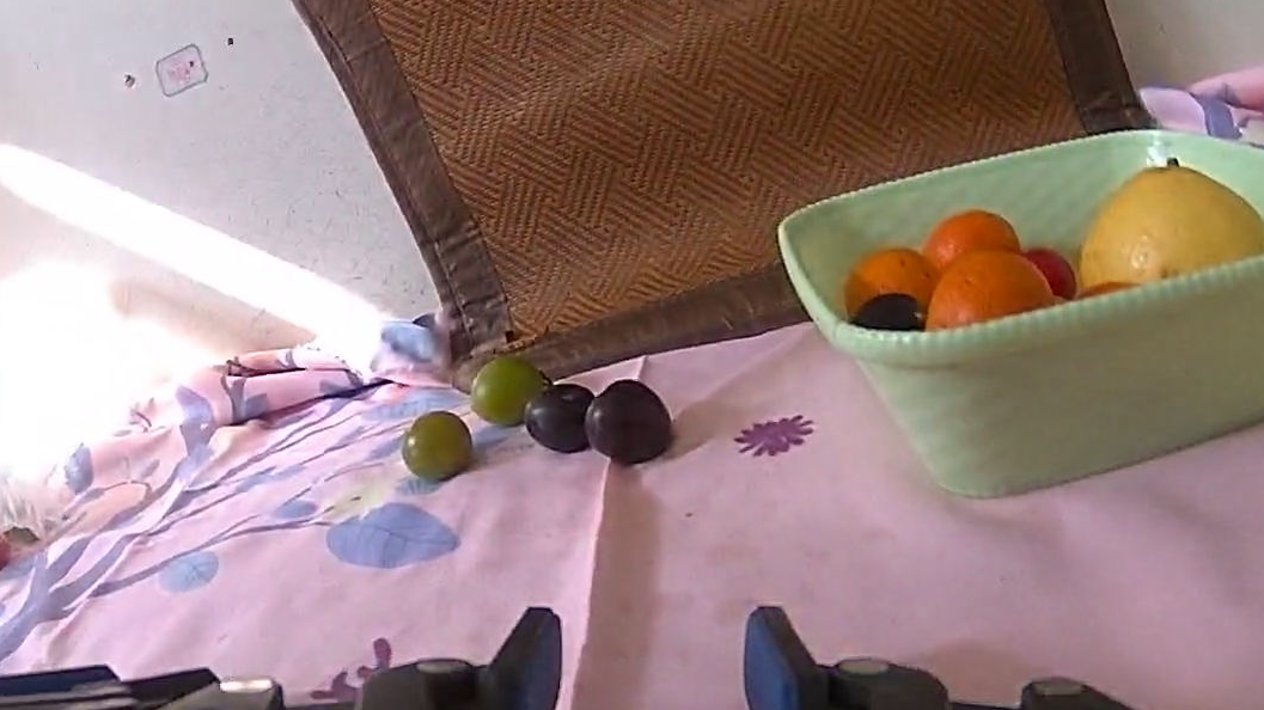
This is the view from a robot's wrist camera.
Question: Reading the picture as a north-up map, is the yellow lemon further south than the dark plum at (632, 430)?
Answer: No

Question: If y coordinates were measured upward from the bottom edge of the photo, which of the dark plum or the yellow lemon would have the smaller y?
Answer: The dark plum

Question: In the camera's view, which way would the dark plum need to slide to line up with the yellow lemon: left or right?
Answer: Right

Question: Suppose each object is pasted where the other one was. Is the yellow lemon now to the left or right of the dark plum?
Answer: Left

